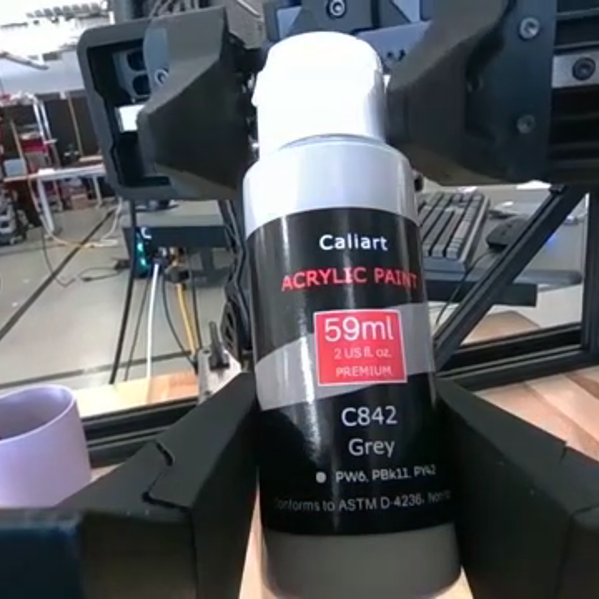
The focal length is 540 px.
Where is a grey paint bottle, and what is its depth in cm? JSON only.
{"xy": [353, 485], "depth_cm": 8.3}
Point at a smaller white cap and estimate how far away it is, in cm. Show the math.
Position in the image: (320, 85)
Opposite edges: (253, 98), (383, 82)
Size in the image = √((383 - 253)² + (98 - 82)²) = 131 px
True size ≈ 2.6 cm
Distance = focal length · true size / size in the image = 540 · 2.6 / 131 = 10.7 cm
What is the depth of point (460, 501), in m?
0.088
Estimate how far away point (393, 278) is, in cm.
9.3
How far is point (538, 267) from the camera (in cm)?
72.9
